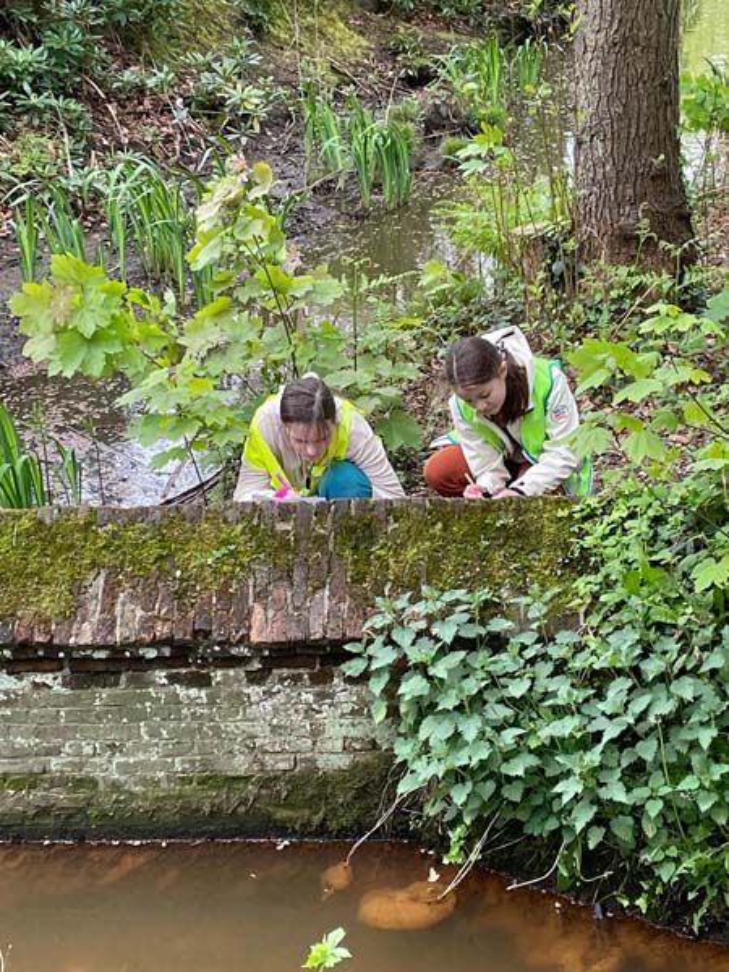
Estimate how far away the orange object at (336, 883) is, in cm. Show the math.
Opposite edges: (348, 863), (323, 899)
True span ~ 12.6 cm
Span in the image = sqrt((348 - 323)**2 + (899 - 863)**2) = 44 px
Focal length ~ 1070 px
Distance from the camera = focal length * true span / span in the image = 1070 * 12.6 / 44 = 306.4 cm
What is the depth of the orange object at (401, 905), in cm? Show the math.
Opposite edges: (358, 913), (456, 901)
True span ~ 27.0 cm
Span in the image = sqrt((456 - 358)**2 + (913 - 901)**2) = 99 px
Distance from the camera = focal length * true span / span in the image = 1070 * 27.0 / 99 = 291.8 cm
